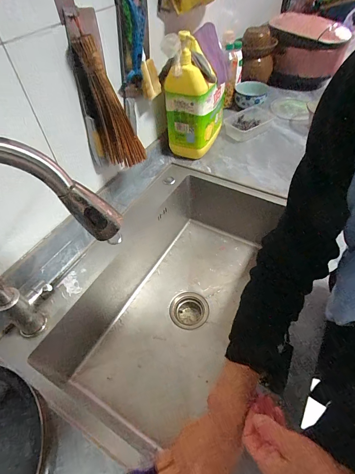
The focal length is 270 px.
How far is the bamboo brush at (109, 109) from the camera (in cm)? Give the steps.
Edge pixels: (73, 38), (132, 166)
Actual size across the line of sight ≈ 31.0 cm
Size in the image = √((132 − 73)² + (166 − 38)²) = 141 px
Distance = focal length × actual size / size in the image = 270 × 31.0 / 141 = 59.4 cm
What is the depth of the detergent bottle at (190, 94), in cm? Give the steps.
Edge pixels: (190, 33), (190, 159)
Actual size across the line of sight ≈ 38.1 cm
Size in the image = 159 − 33 = 126 px
Distance = focal length × actual size / size in the image = 270 × 38.1 / 126 = 81.6 cm
